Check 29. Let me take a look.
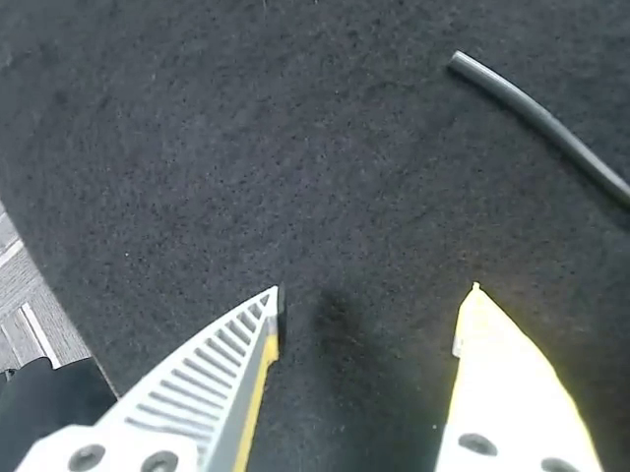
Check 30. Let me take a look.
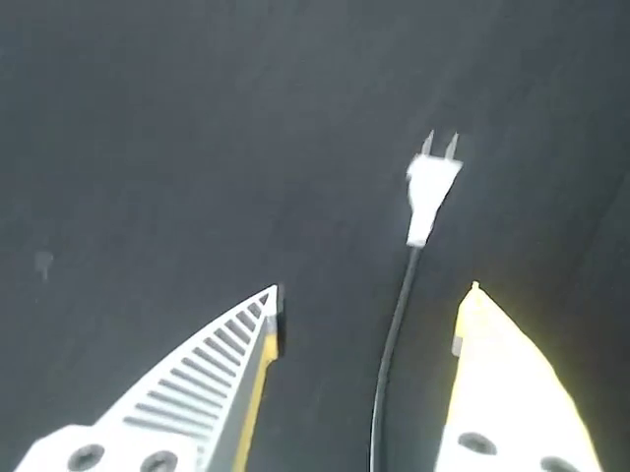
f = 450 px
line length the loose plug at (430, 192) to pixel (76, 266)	7.6 inches
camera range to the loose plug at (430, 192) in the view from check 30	9.3 inches
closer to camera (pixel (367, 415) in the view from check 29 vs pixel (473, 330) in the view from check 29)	pixel (473, 330) in the view from check 29
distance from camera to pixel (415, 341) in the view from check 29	5.1 inches
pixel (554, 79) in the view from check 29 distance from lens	4.8 inches
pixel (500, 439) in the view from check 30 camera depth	2.9 inches
